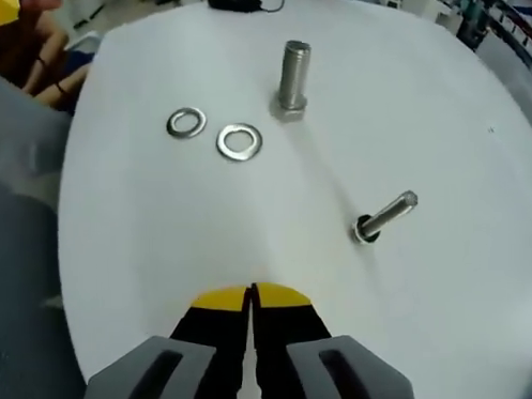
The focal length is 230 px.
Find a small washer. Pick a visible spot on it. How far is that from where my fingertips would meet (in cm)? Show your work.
Where the fingertips would meet: pixel (248, 288), depth: about 12.5 cm
Small washer: pixel (244, 155), depth: about 17.1 cm
Ahead = object depth - fingertip depth = 17.1 - 12.5 = 4.6 cm
Right of the fingertips: about -0.2 cm
Down from the fingertips: about -8.4 cm
Straight-line distance = sqrt(ahead^2 + right^2 + down^2) = sqrt(4.6^2 + (-0.2)^2 + (-8.4)^2) = 9.6 cm
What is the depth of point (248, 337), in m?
0.112
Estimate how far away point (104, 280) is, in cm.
13.0
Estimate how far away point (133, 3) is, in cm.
285.8
